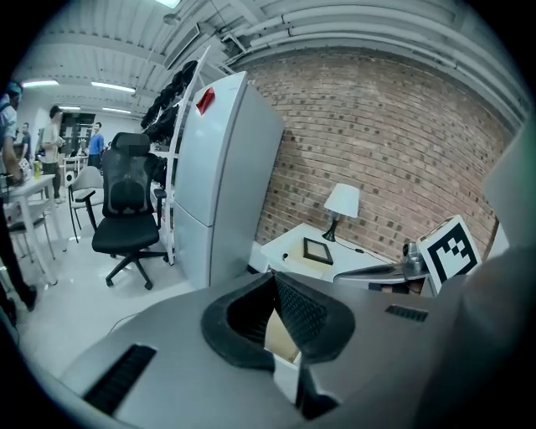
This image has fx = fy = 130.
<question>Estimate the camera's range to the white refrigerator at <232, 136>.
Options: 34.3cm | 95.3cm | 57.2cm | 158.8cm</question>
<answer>57.2cm</answer>
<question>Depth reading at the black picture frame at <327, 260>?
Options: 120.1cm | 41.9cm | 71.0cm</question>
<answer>41.9cm</answer>
